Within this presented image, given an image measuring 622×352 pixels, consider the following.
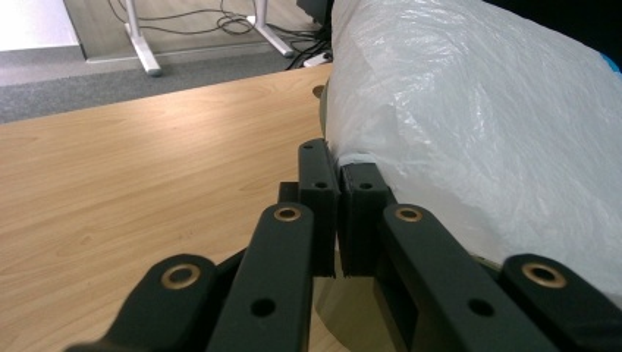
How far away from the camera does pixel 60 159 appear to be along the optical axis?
35.4 centimetres

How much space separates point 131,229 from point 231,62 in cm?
160.9

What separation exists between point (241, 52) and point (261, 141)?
158.5 cm

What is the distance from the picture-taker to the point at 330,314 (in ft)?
0.879

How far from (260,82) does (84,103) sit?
3.863 feet

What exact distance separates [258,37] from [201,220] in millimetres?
1900

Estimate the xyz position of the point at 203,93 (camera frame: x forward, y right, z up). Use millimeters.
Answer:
(484, -164, 126)

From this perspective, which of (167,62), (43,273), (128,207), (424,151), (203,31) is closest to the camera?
(424,151)

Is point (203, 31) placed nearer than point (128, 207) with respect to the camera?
No

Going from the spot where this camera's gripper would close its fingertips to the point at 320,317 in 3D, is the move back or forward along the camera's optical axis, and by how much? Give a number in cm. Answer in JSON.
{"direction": "forward", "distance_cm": 18.1}

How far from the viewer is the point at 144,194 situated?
1.128ft

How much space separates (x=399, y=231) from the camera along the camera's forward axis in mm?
70

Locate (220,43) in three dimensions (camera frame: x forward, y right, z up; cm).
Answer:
(185.6, -52.7, 77.7)

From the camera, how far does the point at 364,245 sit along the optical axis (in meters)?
0.087

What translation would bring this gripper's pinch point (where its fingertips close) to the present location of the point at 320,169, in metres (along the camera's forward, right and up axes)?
(-0.012, -0.002, -0.003)

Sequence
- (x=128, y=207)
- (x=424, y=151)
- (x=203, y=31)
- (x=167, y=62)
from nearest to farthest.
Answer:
1. (x=424, y=151)
2. (x=128, y=207)
3. (x=167, y=62)
4. (x=203, y=31)

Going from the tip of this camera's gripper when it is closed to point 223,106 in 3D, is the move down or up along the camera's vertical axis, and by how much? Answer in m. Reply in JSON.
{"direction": "up", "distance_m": 0.099}

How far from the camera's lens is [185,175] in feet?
1.219

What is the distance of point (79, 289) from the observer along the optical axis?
26.9 cm

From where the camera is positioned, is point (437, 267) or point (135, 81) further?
point (135, 81)

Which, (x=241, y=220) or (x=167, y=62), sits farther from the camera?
(x=167, y=62)

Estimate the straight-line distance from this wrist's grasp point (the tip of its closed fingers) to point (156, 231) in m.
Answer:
0.271

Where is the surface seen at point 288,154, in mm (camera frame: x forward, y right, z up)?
(429, -30, 29)

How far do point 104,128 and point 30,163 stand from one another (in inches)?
3.36

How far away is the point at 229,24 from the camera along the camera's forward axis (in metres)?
2.035

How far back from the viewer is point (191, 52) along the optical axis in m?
1.727

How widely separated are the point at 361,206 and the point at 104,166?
0.370 metres
